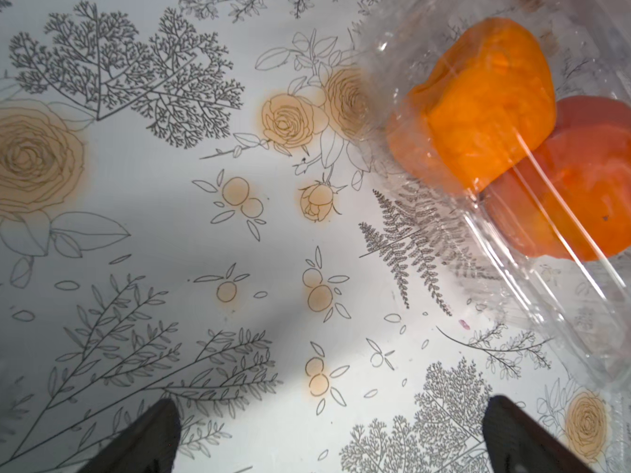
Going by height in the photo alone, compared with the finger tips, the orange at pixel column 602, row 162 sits higher.
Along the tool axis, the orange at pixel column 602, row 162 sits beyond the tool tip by 3 inches.
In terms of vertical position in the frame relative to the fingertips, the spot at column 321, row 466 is further down.
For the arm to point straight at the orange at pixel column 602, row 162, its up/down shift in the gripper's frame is 2 inches up.
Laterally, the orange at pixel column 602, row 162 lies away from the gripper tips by 5 inches right.
